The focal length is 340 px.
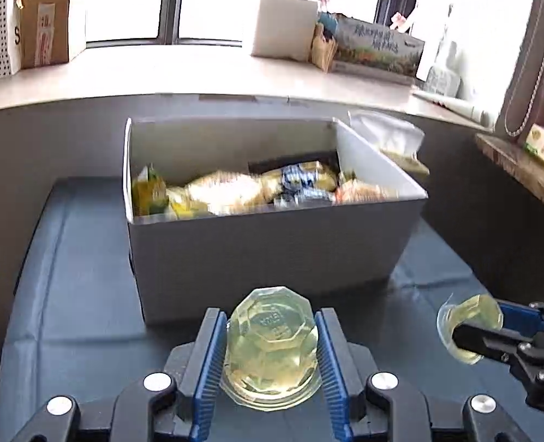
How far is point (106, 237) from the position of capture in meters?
0.370

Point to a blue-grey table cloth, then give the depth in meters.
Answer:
[70, 290], 0.296 meters

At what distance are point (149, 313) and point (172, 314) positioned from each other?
0.071 ft

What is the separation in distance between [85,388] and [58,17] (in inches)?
29.05

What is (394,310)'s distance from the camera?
349 millimetres

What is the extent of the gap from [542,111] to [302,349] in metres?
0.905

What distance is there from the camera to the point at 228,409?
0.770ft

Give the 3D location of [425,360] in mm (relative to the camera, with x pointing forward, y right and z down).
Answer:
(296, 157, 141)

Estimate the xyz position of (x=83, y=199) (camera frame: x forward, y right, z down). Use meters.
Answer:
(0.422, -0.267, -0.031)

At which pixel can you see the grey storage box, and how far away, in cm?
(266, 246), 27.7 cm

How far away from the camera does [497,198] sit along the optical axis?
0.833m

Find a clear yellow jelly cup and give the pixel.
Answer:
(271, 352)

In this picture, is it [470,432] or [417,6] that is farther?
[417,6]

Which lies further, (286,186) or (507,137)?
(507,137)

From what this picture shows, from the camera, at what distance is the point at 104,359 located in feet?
0.807

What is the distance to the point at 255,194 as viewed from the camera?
356 mm

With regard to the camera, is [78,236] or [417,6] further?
[417,6]

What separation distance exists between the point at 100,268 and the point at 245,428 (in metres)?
0.225

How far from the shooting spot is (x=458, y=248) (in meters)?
0.917

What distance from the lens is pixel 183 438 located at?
6.2 centimetres
